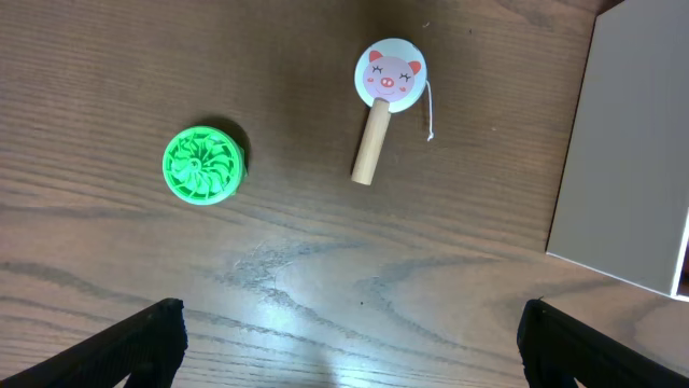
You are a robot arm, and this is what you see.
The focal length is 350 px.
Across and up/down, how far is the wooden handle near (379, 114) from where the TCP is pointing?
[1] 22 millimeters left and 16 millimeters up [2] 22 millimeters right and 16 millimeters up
[2]
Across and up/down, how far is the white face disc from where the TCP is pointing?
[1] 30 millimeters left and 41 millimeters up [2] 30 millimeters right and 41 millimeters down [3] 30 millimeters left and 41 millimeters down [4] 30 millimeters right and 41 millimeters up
[4]
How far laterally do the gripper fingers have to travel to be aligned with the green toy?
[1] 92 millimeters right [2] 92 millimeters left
[2]
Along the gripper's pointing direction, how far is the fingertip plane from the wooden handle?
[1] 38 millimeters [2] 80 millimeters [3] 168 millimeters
[3]
